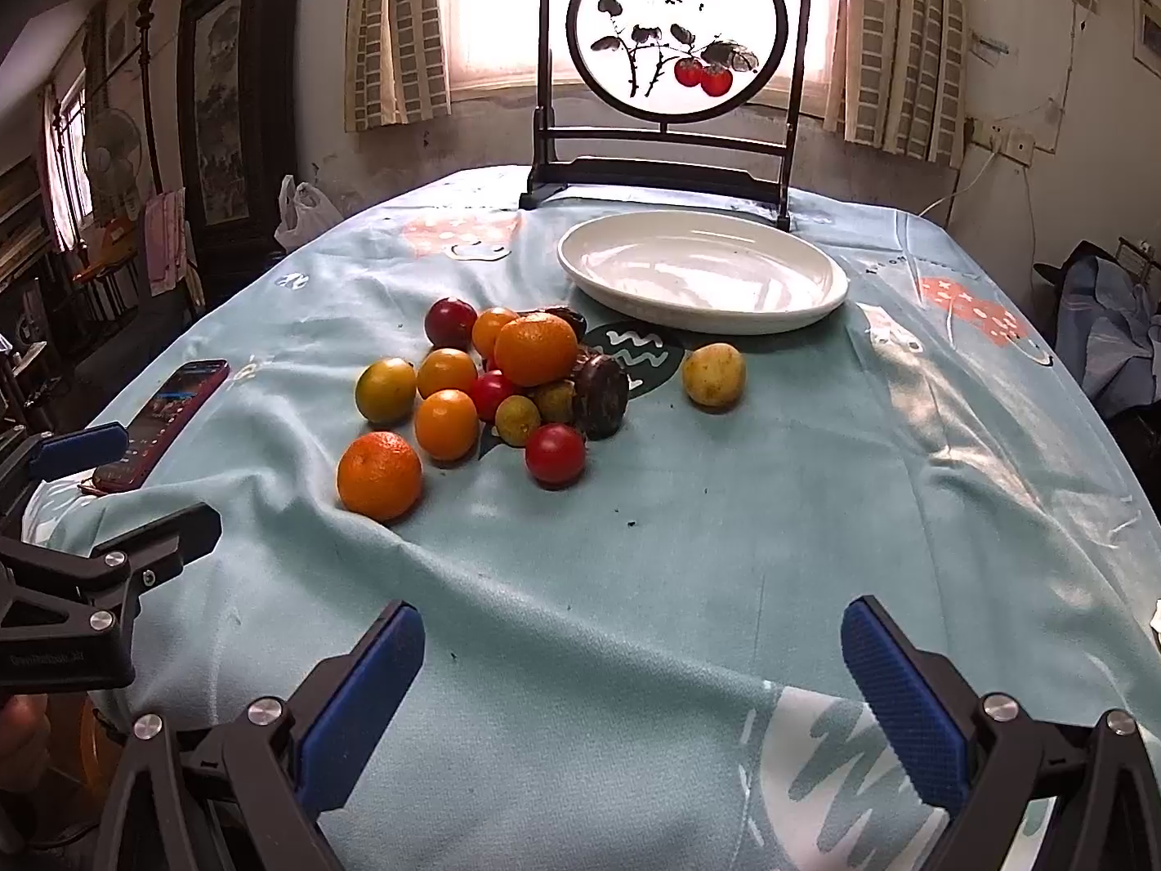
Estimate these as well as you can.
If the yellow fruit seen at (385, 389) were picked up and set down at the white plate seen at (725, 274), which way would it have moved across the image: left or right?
right
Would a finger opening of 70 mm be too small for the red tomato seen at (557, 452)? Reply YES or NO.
NO
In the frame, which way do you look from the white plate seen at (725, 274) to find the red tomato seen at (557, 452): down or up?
down
